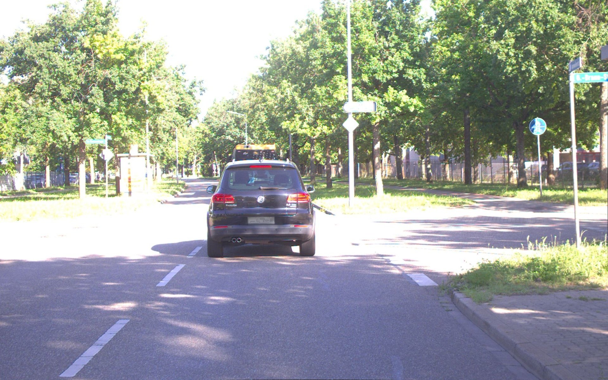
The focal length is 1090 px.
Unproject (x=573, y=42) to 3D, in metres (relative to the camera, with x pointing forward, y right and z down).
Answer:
(37.11, 9.28, -4.88)

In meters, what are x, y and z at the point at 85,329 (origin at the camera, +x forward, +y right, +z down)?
(10.55, -2.11, 1.38)

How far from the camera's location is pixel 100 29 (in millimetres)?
48186

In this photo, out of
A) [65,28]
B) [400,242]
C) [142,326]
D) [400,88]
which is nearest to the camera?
[142,326]

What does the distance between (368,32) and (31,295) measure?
31603 mm

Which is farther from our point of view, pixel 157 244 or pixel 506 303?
pixel 157 244

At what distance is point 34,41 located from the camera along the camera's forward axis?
1826 inches

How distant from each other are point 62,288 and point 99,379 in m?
6.61

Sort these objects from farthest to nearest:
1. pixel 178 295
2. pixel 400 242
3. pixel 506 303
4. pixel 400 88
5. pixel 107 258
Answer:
pixel 400 88, pixel 400 242, pixel 107 258, pixel 178 295, pixel 506 303

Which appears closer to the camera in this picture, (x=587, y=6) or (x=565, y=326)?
(x=565, y=326)

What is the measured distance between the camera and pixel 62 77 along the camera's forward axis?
46242 mm

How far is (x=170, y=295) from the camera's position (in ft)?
42.9

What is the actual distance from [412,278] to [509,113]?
158 feet

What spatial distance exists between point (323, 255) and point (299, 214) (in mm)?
1025

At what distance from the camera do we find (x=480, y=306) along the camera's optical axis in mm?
11567

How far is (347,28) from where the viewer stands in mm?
41911

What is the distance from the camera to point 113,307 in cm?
1217

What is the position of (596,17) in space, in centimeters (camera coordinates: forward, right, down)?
(3981, 1080, -615)

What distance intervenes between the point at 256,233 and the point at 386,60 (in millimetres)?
25313

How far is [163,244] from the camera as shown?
874 inches

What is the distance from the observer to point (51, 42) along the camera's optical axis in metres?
46.9

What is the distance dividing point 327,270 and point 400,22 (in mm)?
27236

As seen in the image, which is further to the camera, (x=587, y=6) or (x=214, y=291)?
(x=587, y=6)
